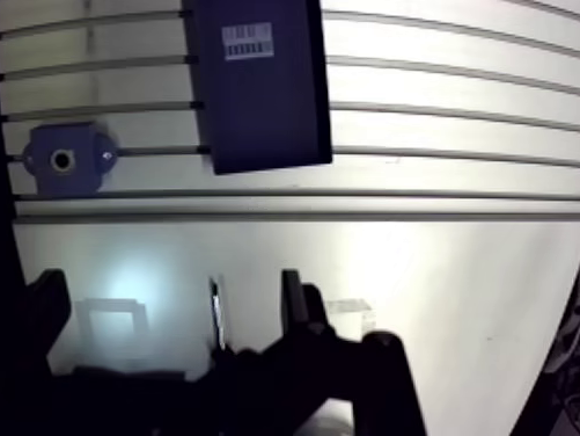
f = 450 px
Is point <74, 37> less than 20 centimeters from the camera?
No
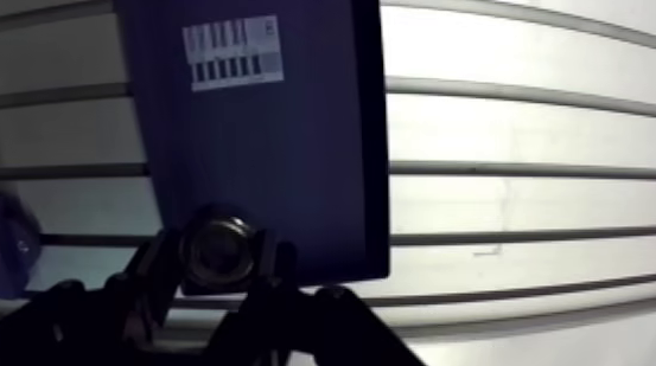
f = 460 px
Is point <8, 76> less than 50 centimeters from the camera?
Yes
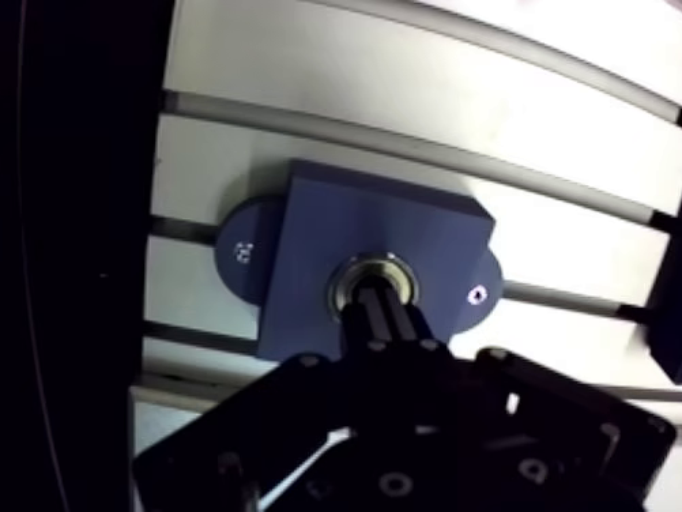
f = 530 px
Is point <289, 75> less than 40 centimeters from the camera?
Yes
